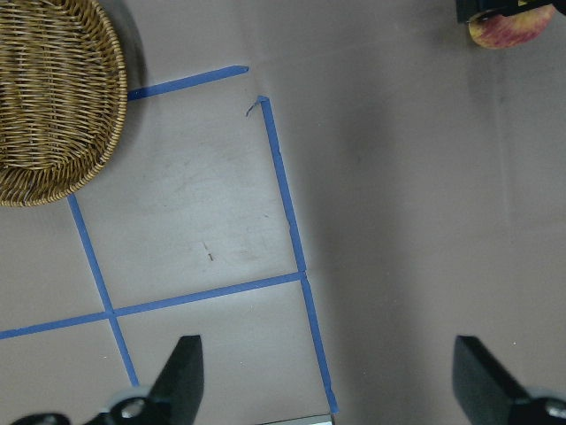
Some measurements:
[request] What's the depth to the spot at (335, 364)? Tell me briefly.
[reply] The spot at (335, 364) sits about 510 mm away.
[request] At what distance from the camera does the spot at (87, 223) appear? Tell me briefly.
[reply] That's 471 mm.
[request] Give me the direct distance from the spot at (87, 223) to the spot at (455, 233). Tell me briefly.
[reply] My estimate is 418 mm.
